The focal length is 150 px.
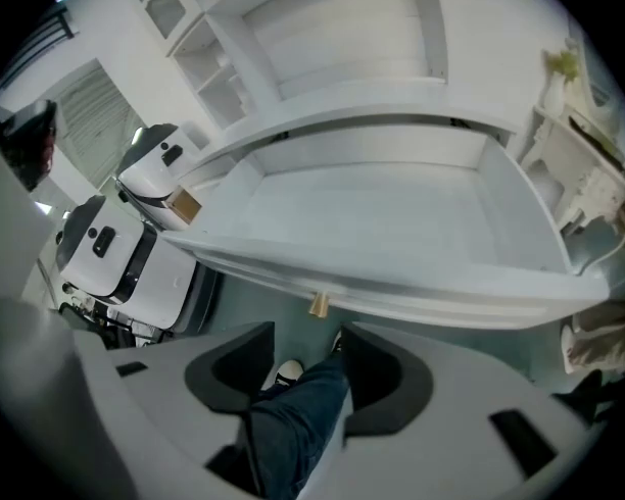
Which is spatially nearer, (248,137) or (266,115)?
(248,137)

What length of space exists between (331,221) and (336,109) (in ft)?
0.625

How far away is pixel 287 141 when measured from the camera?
1.009ft

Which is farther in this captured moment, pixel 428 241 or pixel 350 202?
pixel 350 202

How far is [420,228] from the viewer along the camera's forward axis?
20.5cm

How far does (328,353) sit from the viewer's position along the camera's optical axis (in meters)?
0.685

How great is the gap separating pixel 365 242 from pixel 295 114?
291 mm

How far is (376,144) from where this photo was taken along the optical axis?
262 millimetres

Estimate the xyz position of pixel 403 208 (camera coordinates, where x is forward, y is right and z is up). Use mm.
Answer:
(229, 151, 68)

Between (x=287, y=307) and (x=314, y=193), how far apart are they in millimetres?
724

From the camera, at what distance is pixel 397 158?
27.3 cm

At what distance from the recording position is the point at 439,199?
0.214 m

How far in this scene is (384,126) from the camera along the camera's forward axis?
22.4 centimetres

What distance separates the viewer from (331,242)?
24.4 centimetres

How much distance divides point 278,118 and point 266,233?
27.3 cm

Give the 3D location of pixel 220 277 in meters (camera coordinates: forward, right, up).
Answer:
(1.154, -0.768, -0.227)

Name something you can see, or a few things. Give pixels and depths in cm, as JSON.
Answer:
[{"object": "small brass knob", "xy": [319, 303], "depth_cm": 15.2}]

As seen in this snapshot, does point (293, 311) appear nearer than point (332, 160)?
No
